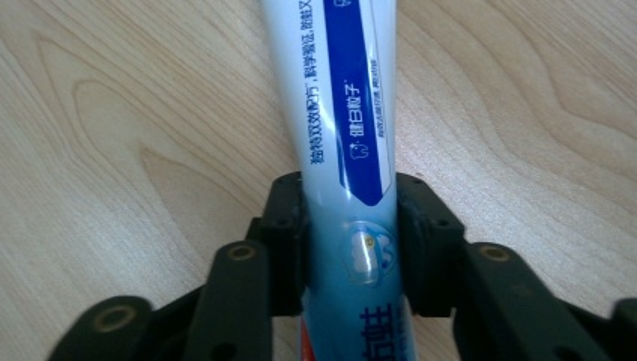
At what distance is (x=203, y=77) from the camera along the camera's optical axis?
0.13 m

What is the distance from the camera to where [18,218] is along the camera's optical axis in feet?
0.44

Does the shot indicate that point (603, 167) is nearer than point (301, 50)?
No

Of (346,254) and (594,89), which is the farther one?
(594,89)

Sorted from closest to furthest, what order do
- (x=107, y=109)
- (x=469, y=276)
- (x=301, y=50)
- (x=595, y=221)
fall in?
1. (x=469, y=276)
2. (x=301, y=50)
3. (x=595, y=221)
4. (x=107, y=109)

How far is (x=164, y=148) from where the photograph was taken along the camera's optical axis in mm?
130

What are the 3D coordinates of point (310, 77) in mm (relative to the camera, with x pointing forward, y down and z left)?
(86, -27, 2)

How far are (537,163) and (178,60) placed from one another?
5.67 inches

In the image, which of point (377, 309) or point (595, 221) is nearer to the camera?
point (377, 309)

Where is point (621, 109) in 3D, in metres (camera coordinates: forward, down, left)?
(0.116, -0.025, -0.108)

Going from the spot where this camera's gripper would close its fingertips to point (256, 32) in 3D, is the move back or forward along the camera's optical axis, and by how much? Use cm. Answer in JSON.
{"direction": "forward", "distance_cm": 2.0}

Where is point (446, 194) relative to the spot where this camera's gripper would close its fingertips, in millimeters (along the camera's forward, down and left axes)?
(6, -1, -38)

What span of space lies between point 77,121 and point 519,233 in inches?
7.02

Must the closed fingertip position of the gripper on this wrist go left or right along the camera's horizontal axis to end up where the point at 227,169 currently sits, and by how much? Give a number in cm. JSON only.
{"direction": "left", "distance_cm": 4.4}

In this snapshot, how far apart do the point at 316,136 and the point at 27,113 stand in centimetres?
13.4

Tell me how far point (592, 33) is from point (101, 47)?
0.637ft

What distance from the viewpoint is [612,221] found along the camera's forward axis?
0.370 feet

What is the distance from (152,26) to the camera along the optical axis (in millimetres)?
137

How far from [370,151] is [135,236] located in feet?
0.33

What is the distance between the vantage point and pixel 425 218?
0.246 ft

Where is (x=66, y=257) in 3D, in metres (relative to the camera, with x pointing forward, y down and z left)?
(0.129, 0.031, 0.100)

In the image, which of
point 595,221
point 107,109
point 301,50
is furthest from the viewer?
point 107,109

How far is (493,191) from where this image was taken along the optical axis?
117 mm

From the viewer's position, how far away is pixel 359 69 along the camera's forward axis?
84 mm

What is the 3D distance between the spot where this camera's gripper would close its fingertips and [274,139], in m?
0.04

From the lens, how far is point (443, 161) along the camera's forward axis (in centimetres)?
12.0
